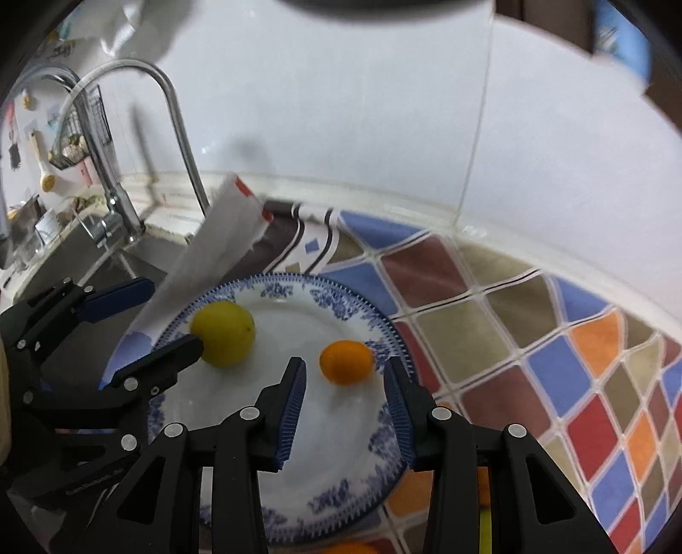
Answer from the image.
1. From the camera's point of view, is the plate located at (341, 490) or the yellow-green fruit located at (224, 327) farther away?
yellow-green fruit
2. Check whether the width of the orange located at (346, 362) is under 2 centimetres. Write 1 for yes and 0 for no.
0
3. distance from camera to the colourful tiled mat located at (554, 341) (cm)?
19.2
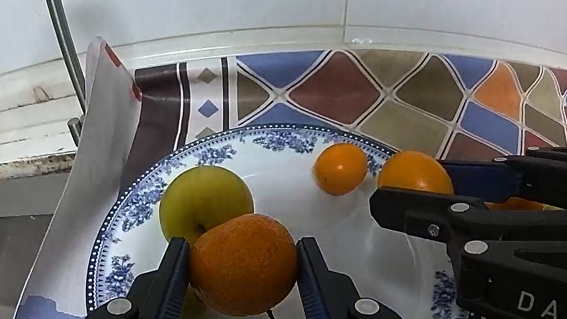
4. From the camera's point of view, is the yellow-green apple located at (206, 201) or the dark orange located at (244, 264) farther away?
yellow-green apple
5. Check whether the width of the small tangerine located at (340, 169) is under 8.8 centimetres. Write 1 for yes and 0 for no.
1
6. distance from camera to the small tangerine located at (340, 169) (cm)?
19.1
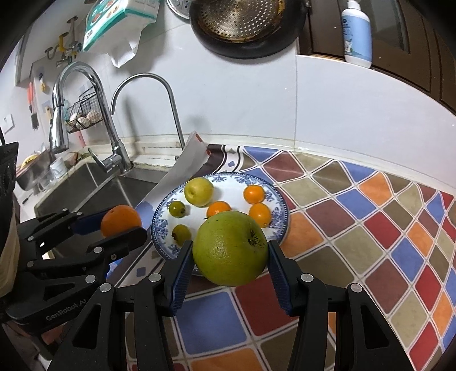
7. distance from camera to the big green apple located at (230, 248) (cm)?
9.1
